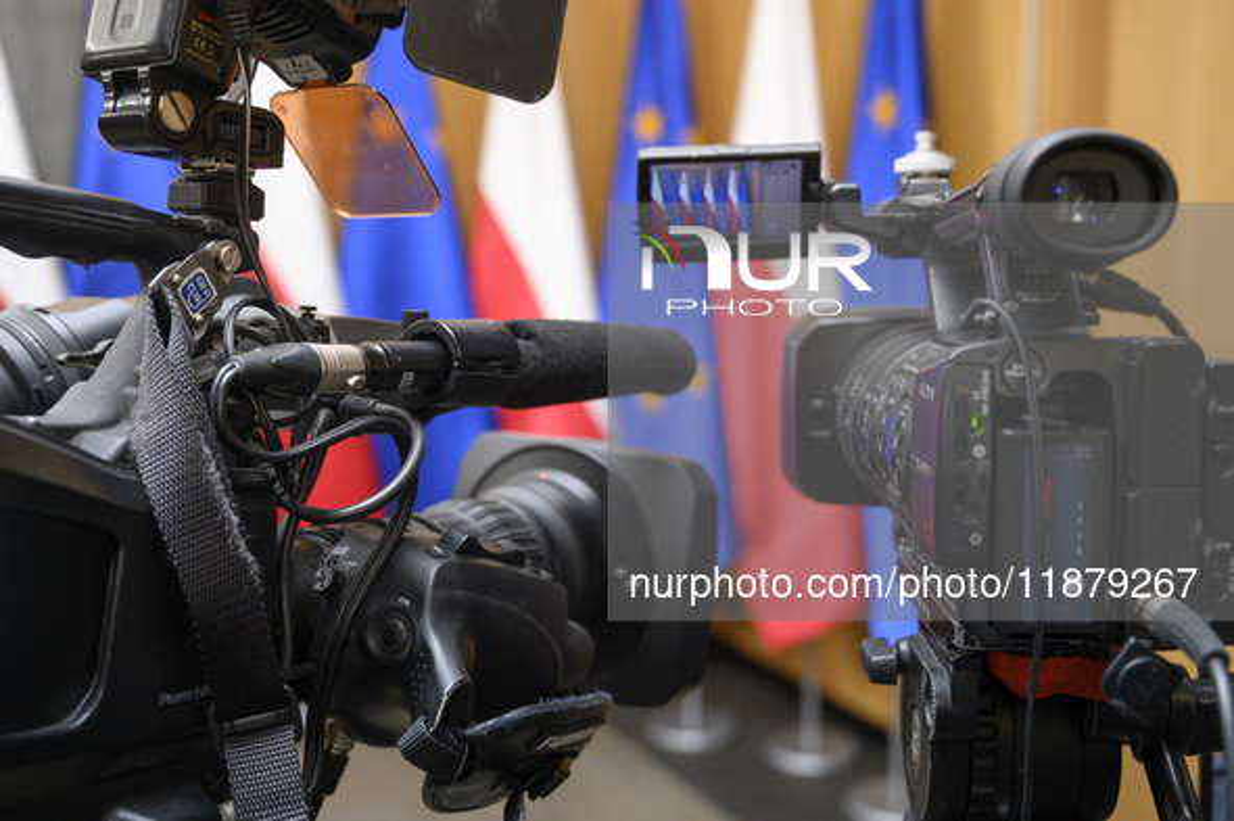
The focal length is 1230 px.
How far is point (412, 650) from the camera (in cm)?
59.9
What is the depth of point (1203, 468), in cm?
59.2
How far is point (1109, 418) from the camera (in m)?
0.605
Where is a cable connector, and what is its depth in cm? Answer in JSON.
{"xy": [1182, 629], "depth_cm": 55.8}
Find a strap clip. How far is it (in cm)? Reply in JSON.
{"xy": [259, 721], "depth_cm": 53.8}
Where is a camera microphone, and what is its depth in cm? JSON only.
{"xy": [483, 362], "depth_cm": 64.3}
